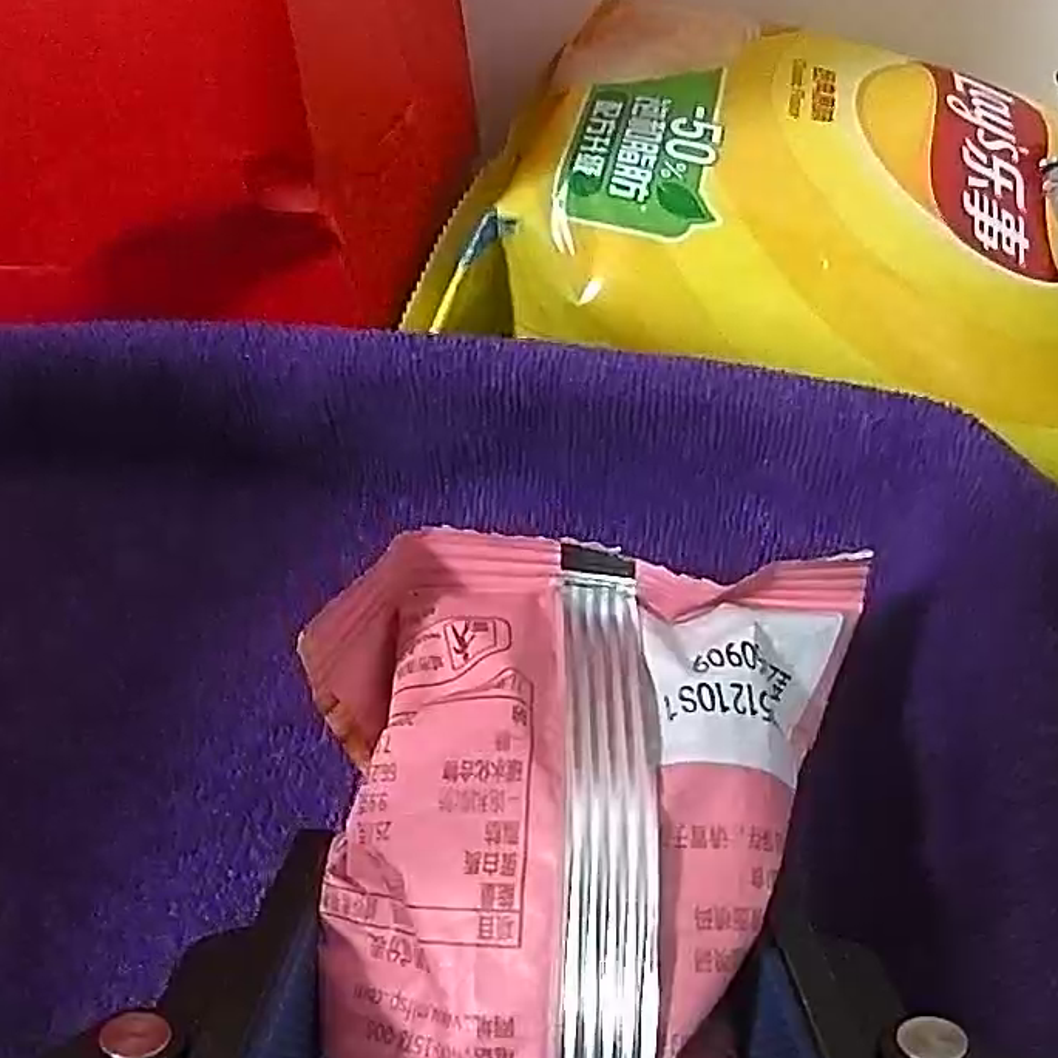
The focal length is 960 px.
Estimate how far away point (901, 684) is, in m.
0.129
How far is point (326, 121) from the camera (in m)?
0.131
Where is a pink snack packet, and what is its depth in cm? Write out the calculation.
Position in the image: (559, 862)
Endpoints: (329, 852), (775, 889)
Size in the image = √((775 − 329)² + (889 − 852)²) = 448 px
Physical size ≈ 4.5 cm
Depth = focal length × physical size ÷ size in the image = 960 × 4.5 ÷ 448 = 9.6 cm
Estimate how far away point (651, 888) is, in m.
0.087
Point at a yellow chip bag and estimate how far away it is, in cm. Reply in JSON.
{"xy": [822, 229], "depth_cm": 15.6}
